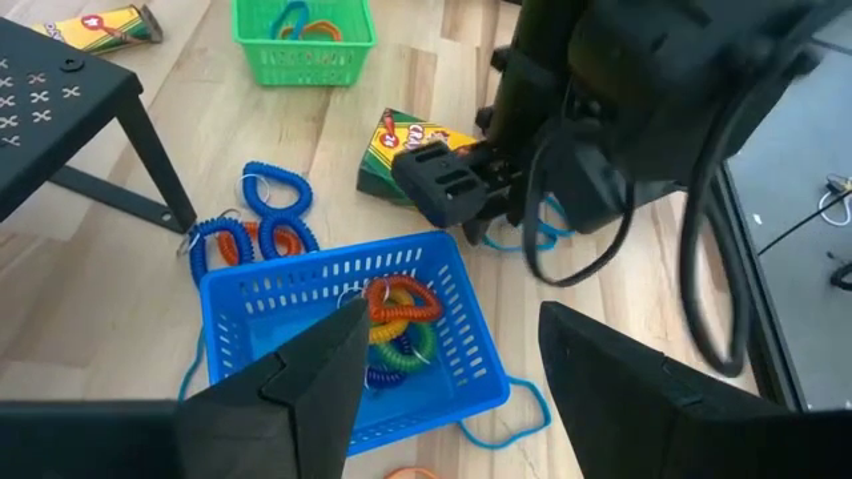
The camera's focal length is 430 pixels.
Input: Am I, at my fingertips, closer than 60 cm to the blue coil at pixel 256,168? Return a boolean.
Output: True
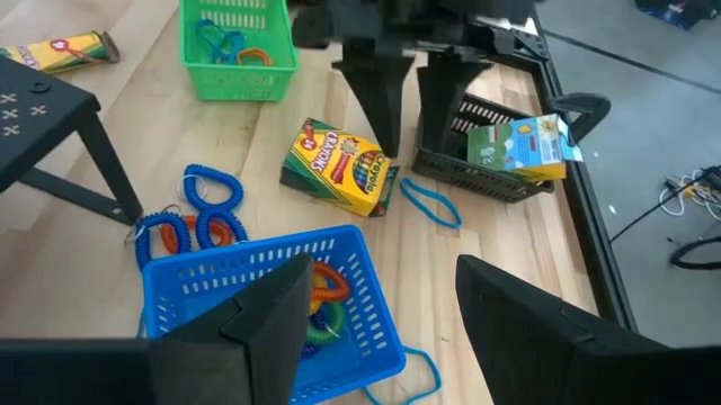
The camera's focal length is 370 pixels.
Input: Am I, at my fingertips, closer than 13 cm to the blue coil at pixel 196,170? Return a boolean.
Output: False
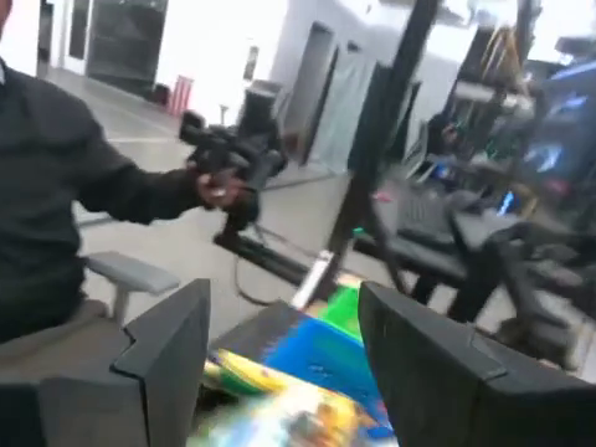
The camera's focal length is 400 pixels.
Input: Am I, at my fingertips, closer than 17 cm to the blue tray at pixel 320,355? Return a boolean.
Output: False
